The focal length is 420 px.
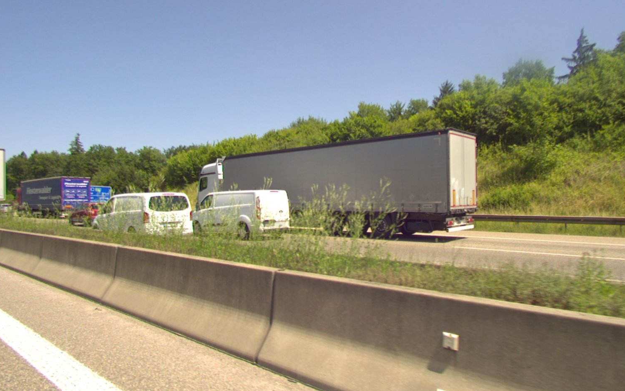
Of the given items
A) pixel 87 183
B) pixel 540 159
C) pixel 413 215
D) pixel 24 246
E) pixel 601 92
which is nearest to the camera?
pixel 24 246

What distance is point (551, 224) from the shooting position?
61.3 feet

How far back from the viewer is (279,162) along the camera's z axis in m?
20.6

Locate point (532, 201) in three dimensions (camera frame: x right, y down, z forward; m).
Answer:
(11.88, 0.33, 22.25)

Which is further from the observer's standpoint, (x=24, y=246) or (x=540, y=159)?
(x=540, y=159)

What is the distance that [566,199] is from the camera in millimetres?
21680

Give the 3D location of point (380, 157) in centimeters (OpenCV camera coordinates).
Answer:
(274, -146, 1663)

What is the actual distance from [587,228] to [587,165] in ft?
24.0

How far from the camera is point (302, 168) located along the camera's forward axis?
19.6m

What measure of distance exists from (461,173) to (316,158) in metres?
6.75

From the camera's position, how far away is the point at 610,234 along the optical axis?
16672 mm

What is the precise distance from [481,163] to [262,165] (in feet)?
35.5

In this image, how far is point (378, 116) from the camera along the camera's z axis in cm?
3900

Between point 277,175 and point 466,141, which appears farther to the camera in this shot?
point 277,175

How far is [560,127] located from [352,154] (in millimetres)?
16516

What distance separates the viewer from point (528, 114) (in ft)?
90.1

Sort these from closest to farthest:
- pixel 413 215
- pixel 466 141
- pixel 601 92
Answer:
pixel 466 141 < pixel 413 215 < pixel 601 92

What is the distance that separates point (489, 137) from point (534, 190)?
894 centimetres

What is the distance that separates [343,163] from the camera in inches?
703

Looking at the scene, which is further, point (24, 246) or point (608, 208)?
point (608, 208)

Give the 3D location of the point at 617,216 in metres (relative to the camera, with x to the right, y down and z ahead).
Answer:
(14.07, 0.93, 18.94)

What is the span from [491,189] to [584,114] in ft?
46.3

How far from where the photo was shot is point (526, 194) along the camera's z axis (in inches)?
891
